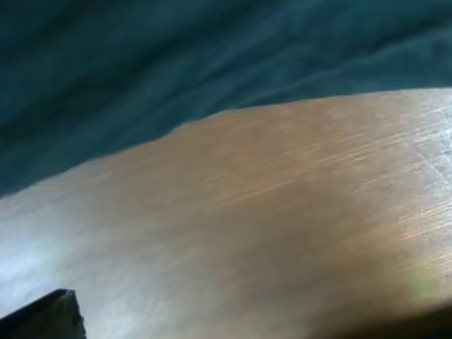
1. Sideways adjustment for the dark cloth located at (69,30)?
11.5 cm left
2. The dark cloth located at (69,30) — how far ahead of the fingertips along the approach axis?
16.2 cm
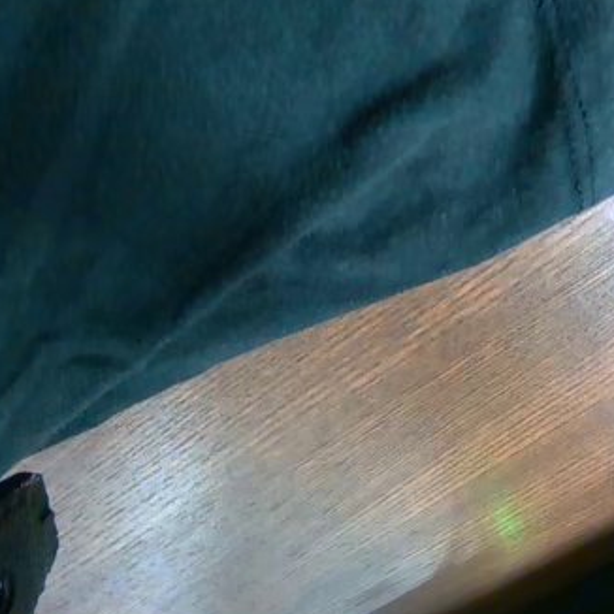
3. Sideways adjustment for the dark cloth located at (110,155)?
5.3 cm left
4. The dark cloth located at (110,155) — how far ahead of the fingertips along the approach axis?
7.0 cm
